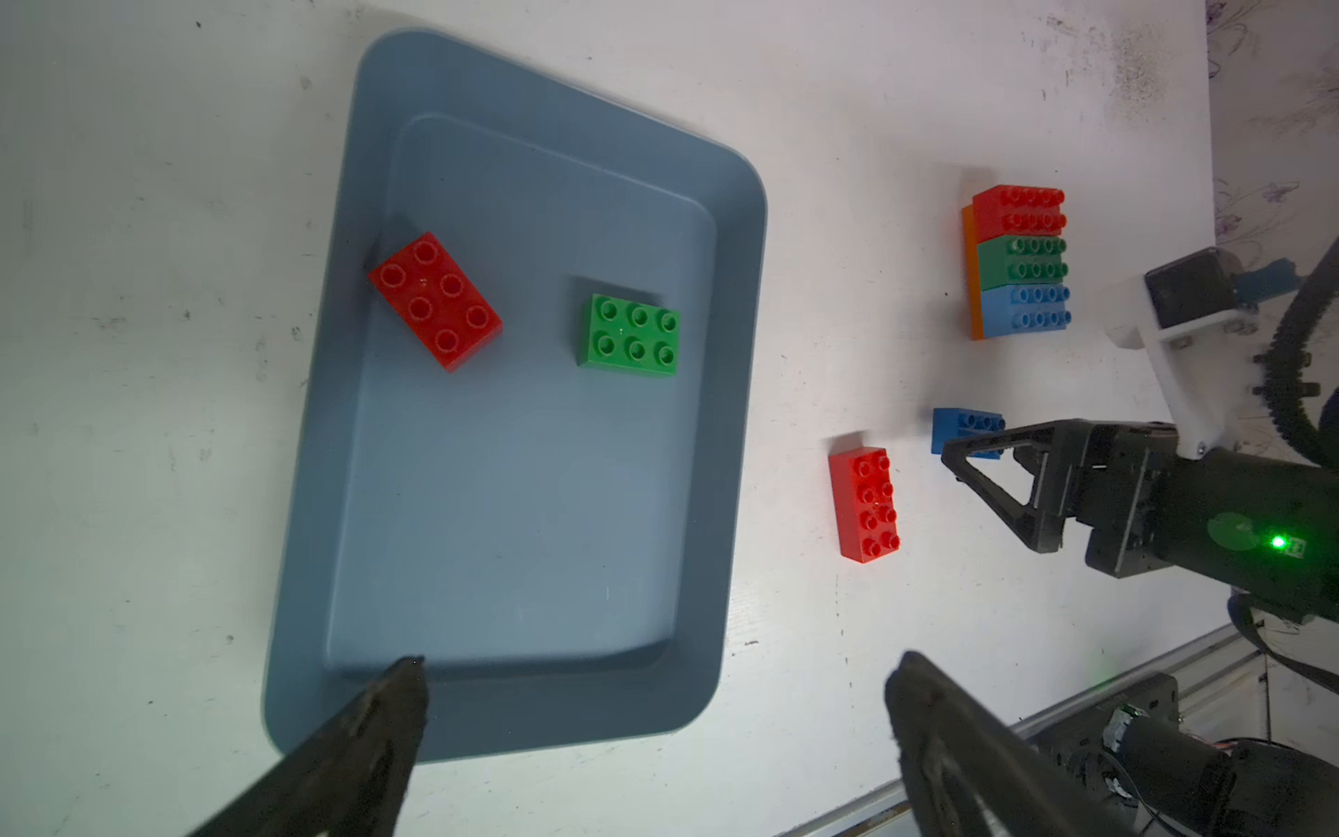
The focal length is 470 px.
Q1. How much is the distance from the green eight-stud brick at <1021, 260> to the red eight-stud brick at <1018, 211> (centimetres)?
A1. Approximately 3.1 cm

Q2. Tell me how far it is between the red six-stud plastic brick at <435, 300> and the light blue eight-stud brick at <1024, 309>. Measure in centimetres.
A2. Approximately 37.2 cm

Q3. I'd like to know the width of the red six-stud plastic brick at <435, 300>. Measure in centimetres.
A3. Approximately 3.1 cm

